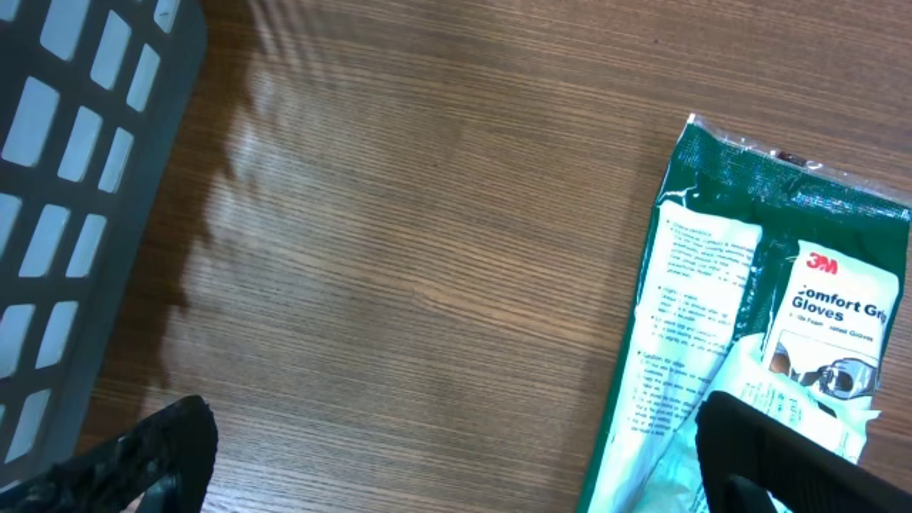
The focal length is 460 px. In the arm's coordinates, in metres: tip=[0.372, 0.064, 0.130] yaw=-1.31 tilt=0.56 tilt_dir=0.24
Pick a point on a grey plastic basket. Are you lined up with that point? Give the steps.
Grey plastic basket: pixel (100, 56)
Where the gripper would land: (451, 352)
Gap right in the picture: about -0.129 m
Gap up in the picture: about 0.111 m
Picture right, in the arm's axes = (cos(yaw), sin(yaw)) = (cos(-1.31), sin(-1.31)) = (0.258, -0.966)
Picture up, in the arm's axes = (-sin(yaw), cos(yaw)) = (0.966, 0.258)
Move = gap right * picture right + gap up * picture up = -0.129 * (0.258, -0.966) + 0.111 * (0.966, 0.258) = (0.074, 0.153) m
New position = tip + move = (0.372, 0.064) + (0.074, 0.153) = (0.446, 0.217) m
Distance to move = sqrt(0.074^2 + 0.153^2) = 0.170 m
Lined up (within 0.02 m)? 0.170 >= 0.02, so no
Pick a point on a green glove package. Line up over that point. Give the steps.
Green glove package: pixel (774, 265)
Where the gripper would land: (451, 352)
Gap right in the picture: about 0.162 m
Gap up in the picture: about 0.046 m
Picture right, in the arm's axes = (cos(yaw), sin(yaw)) = (cos(-1.31), sin(-1.31)) = (0.258, -0.966)
Picture up, in the arm's axes = (-sin(yaw), cos(yaw)) = (0.966, 0.258)
Move = gap right * picture right + gap up * picture up = 0.162 * (0.258, -0.966) + 0.046 * (0.966, 0.258) = (0.086, -0.145) m
New position = tip + move = (0.372, 0.064) + (0.086, -0.145) = (0.458, -0.081) m
Distance to move = sqrt(0.086^2 + (-0.145)^2) = 0.169 m
Already lined up (within 0.02 m)? 0.169 >= 0.02, so no
